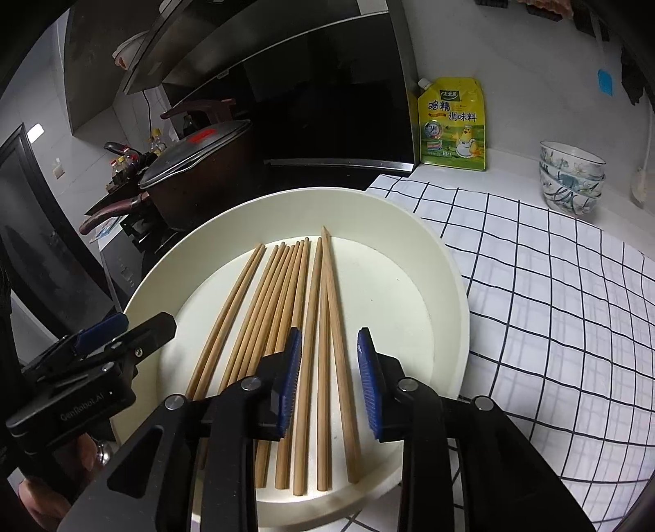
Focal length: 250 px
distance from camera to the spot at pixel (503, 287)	206 mm
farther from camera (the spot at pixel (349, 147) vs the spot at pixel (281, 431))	the spot at pixel (349, 147)
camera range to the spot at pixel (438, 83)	313 mm
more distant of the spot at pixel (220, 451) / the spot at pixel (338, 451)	the spot at pixel (338, 451)
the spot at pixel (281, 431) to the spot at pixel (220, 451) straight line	22 mm
